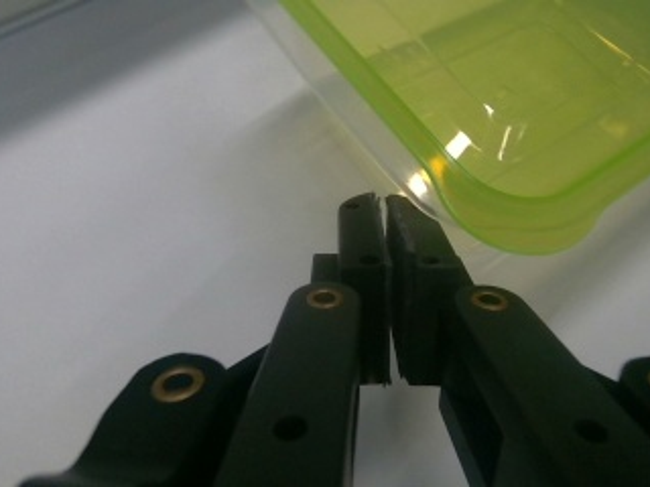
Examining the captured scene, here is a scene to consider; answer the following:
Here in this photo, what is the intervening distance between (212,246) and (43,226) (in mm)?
50

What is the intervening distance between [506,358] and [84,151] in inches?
5.58

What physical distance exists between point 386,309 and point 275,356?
1.12 inches

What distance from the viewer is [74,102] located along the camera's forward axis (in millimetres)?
154

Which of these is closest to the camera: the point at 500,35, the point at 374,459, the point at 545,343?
the point at 545,343

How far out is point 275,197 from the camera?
142 millimetres

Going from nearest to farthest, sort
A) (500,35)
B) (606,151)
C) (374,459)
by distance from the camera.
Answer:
1. (374,459)
2. (606,151)
3. (500,35)

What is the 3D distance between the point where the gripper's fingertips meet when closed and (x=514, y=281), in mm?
46

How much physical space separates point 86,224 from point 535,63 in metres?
0.174

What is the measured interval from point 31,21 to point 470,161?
0.541ft

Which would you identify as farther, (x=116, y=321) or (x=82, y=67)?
(x=82, y=67)

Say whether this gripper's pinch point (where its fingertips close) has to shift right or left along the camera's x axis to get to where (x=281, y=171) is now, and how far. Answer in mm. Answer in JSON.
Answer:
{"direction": "left", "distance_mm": 31}

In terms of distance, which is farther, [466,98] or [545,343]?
[466,98]

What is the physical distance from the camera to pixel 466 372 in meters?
0.069

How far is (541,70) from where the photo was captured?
171mm

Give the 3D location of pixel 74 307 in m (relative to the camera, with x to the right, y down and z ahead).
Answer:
(-0.069, 0.018, 0.125)

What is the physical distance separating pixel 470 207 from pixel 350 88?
0.211ft

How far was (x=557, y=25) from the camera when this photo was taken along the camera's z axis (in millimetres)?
182

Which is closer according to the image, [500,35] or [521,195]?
[521,195]

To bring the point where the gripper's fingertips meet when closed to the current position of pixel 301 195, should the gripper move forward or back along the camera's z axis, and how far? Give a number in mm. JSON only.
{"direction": "forward", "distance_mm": 32}

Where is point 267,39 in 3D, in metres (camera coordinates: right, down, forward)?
(-0.022, -0.078, 0.171)

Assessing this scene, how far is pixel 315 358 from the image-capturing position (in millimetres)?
63

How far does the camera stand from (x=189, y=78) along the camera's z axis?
0.161 m

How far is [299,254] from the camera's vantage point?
134 millimetres

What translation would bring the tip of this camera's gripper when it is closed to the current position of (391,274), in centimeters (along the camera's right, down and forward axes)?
(-0.4, 0.4, -2.5)

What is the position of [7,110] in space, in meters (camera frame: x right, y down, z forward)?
(-0.105, -0.044, 0.152)

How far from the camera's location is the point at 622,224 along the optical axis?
143mm
